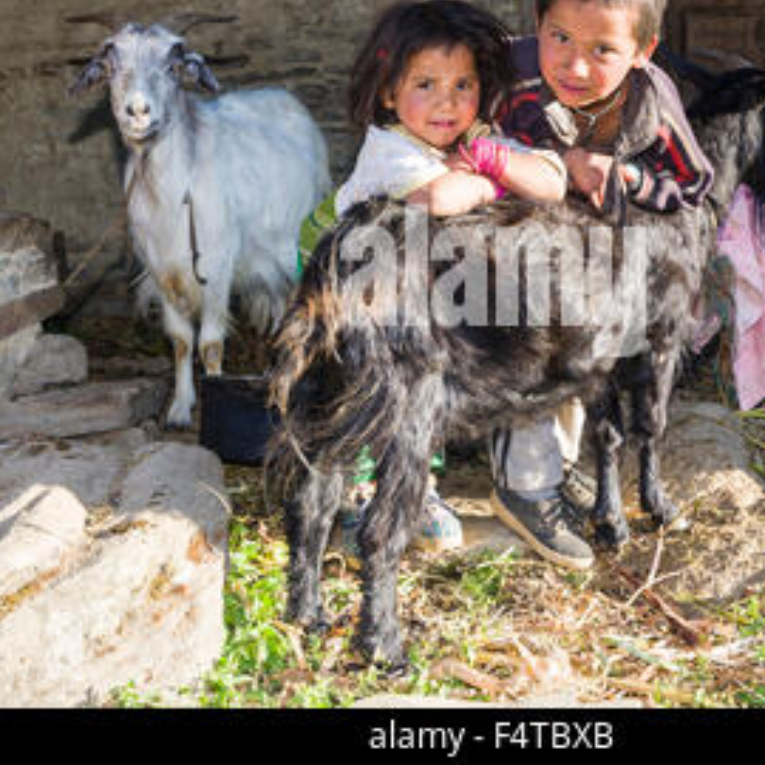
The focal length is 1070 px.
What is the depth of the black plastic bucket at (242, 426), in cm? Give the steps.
Endpoints: (237, 376), (237, 465)
Physical size ≈ 31.5 cm
Apparent size = 465 − 376 = 89 px
Depth = focal length × physical size / apparent size = 1070 × 31.5 / 89 = 378.7 cm
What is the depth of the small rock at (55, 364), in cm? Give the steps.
Endpoints: (15, 372), (89, 372)
Physical size ≈ 30.8 cm
Apparent size = 89 − 15 = 74 px
Depth = focal length × physical size / apparent size = 1070 × 30.8 / 74 = 445.4 cm
